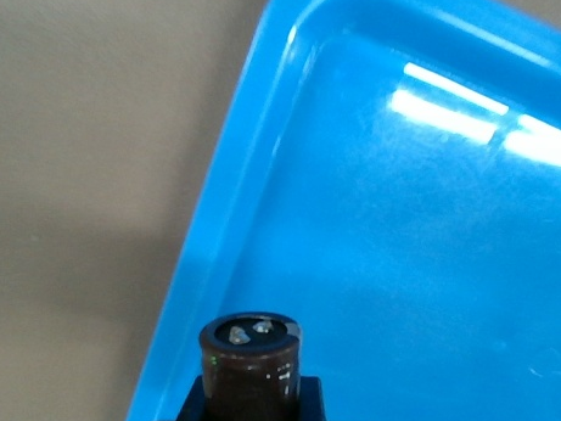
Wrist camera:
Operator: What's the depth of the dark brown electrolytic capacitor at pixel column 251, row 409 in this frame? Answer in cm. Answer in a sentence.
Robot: The camera is 12.5 centimetres from the dark brown electrolytic capacitor at pixel column 251, row 409.
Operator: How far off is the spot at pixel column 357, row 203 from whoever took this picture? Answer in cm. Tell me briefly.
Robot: 21.0 centimetres from the camera.
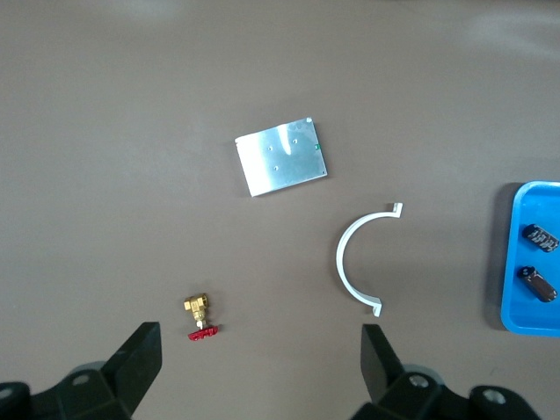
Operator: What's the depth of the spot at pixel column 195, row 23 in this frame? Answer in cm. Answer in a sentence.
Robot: The camera is 58.9 centimetres from the spot at pixel column 195, row 23.
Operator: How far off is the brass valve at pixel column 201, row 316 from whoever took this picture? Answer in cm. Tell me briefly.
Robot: 59.5 centimetres from the camera.
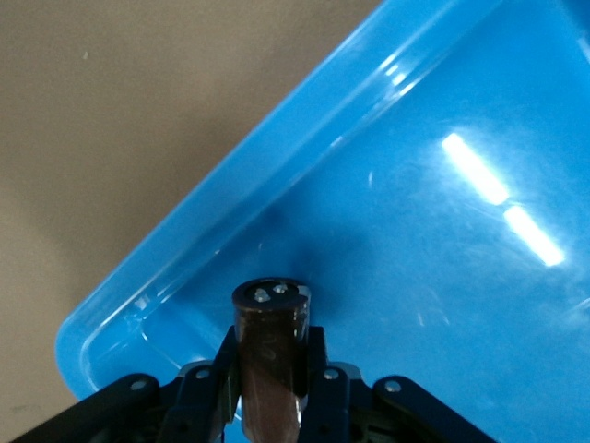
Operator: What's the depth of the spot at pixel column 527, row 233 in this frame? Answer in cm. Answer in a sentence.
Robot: The camera is 13.8 centimetres from the spot at pixel column 527, row 233.
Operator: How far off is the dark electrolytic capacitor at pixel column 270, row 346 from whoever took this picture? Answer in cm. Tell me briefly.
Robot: 12.8 centimetres from the camera.
